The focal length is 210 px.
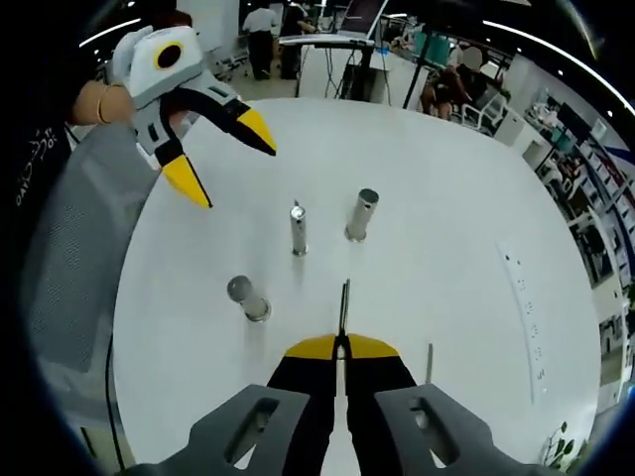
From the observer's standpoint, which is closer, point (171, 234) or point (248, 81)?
point (171, 234)

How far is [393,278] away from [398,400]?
0.598 feet

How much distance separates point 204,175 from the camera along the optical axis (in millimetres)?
275

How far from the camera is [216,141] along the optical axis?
324 mm

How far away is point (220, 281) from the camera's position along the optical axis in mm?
198

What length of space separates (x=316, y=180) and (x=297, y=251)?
0.387ft

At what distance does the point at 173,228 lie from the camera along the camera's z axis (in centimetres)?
22.1

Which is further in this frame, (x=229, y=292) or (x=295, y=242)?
(x=295, y=242)

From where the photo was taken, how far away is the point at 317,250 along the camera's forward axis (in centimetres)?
23.1

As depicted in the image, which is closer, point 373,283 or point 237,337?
point 237,337

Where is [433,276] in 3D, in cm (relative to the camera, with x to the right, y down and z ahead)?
(12.3, 4.0, 23.0)

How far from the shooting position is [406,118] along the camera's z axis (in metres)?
0.46

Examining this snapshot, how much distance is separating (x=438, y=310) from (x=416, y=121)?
0.48 m

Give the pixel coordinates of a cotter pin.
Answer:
[344,302]

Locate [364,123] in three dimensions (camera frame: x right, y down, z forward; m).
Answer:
(0.075, -0.259, 0.402)

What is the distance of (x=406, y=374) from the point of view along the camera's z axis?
6.4cm

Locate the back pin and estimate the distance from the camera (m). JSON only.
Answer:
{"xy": [362, 214], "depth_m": 0.204}

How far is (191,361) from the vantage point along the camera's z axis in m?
0.15

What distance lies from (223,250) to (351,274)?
145mm
